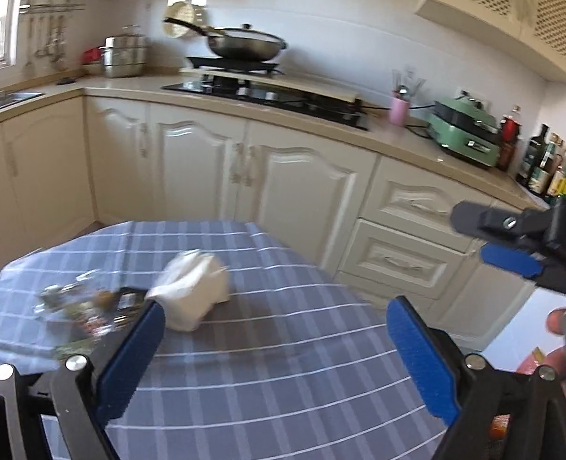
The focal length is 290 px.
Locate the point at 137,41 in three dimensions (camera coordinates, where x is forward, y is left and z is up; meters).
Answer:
(1.148, 0.757, 0.985)

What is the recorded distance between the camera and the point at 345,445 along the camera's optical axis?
0.666ft

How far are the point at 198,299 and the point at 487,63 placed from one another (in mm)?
1486

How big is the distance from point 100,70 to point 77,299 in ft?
5.387

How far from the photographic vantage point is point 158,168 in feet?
3.438

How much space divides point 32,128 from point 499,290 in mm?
1910

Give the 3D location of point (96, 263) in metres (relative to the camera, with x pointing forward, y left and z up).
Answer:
(0.321, 0.241, -0.045)

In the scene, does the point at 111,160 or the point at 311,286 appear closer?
the point at 311,286

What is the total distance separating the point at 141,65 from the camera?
1.255 metres

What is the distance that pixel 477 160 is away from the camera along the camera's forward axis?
0.807 metres

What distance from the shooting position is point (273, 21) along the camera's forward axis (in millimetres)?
1135

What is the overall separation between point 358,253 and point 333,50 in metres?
0.917

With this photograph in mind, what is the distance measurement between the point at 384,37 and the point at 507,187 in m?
0.835

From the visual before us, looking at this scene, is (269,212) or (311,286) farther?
(269,212)

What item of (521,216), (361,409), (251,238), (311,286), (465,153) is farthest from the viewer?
(465,153)

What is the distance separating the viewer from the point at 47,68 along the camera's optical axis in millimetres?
1057

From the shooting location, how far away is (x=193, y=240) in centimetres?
40.0

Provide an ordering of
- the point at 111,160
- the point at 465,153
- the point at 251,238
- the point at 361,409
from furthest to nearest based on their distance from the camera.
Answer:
the point at 111,160, the point at 465,153, the point at 251,238, the point at 361,409

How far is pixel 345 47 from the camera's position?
1.120m

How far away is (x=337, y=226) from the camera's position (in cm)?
95.4

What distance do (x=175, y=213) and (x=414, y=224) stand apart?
90.9 centimetres

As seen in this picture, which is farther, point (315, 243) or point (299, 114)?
point (315, 243)

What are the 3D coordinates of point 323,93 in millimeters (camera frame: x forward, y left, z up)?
(868, -133, 443)
